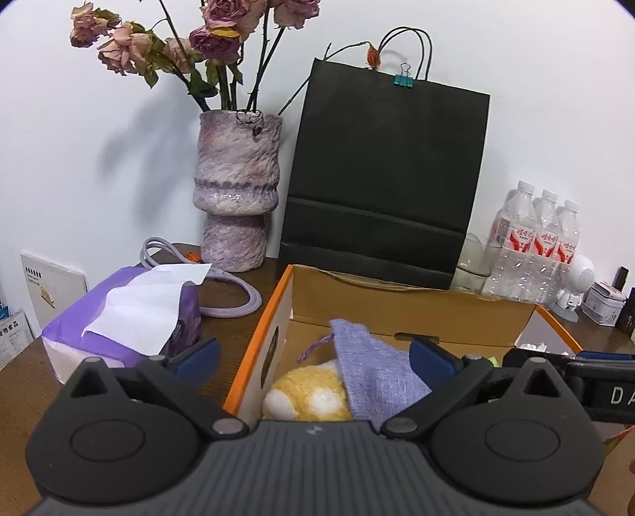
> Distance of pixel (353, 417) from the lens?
0.162 m
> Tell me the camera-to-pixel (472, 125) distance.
0.323 m
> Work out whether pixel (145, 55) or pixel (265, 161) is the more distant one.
Pixel (265, 161)
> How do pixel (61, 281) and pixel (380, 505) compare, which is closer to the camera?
Pixel (380, 505)
